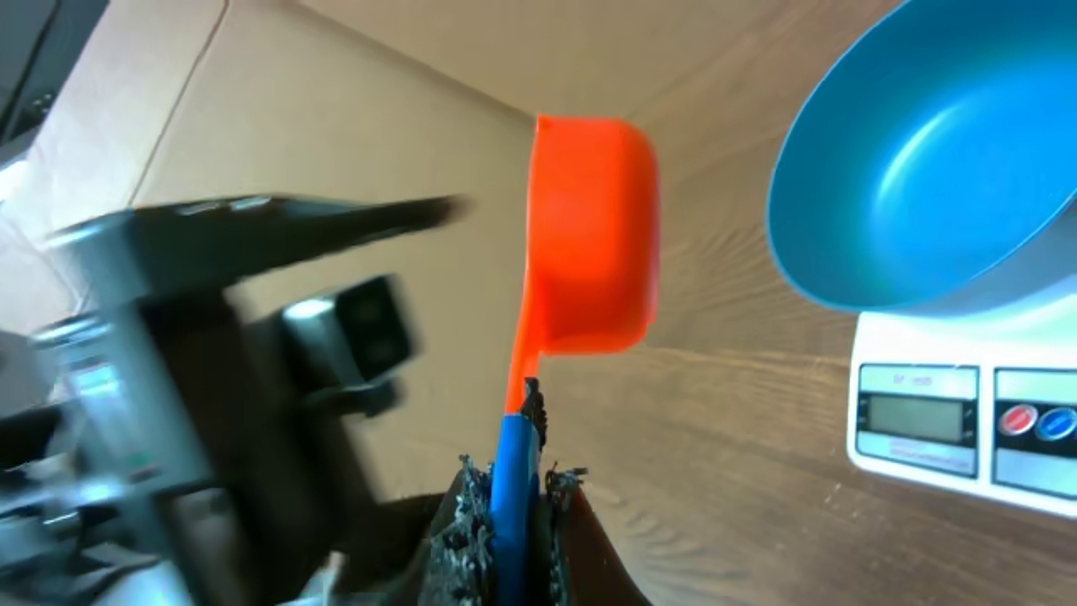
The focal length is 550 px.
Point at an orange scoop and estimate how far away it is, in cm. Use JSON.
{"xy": [589, 305], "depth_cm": 11.1}
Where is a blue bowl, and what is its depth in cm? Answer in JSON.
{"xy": [926, 179], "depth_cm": 31.0}
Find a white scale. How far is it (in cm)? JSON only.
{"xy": [963, 384], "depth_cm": 27.8}
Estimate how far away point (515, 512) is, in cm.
7.3
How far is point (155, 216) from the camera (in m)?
0.13
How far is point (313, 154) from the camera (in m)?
0.93
